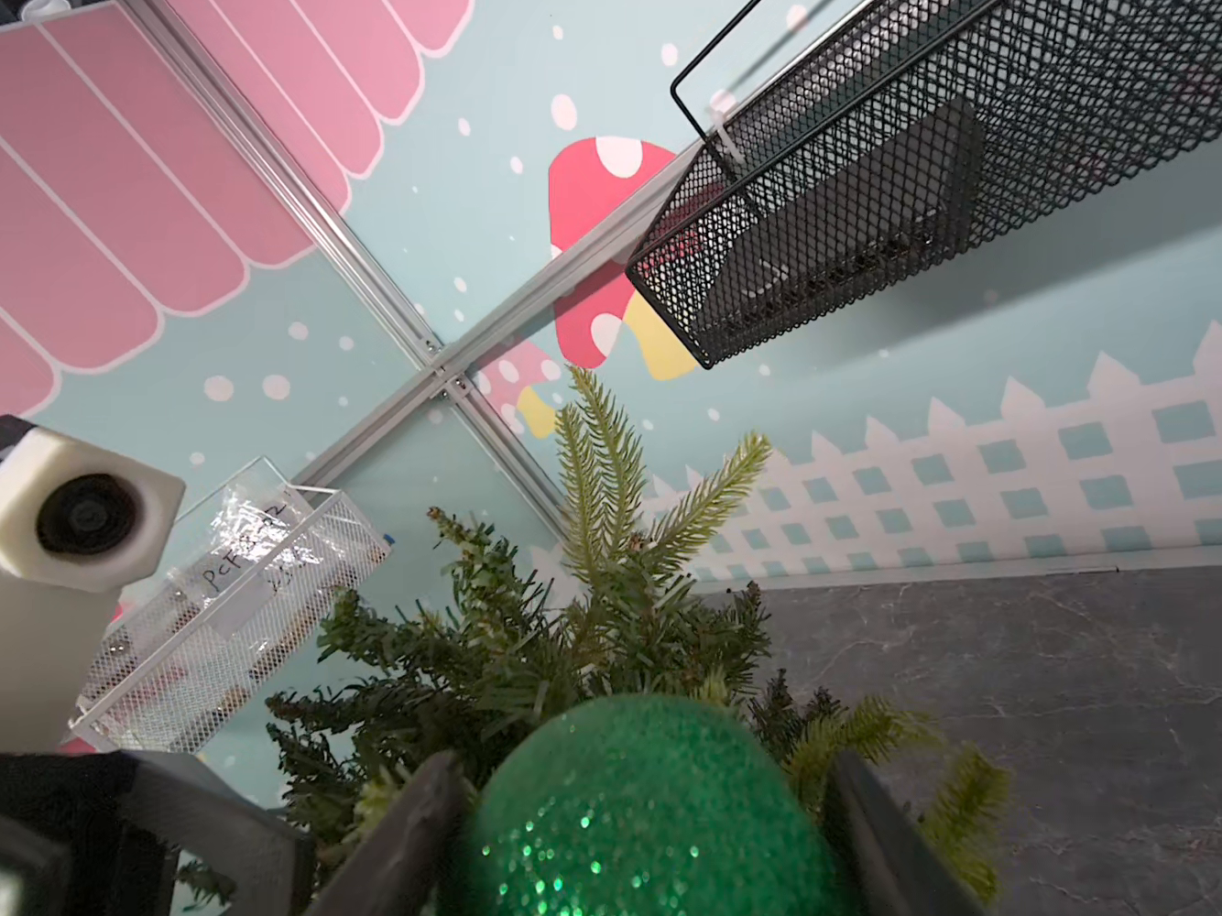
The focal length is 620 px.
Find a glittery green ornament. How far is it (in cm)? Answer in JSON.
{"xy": [644, 869], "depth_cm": 6.7}
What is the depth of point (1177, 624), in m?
0.427
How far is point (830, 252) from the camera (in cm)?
30.6
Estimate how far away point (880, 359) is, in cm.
53.2
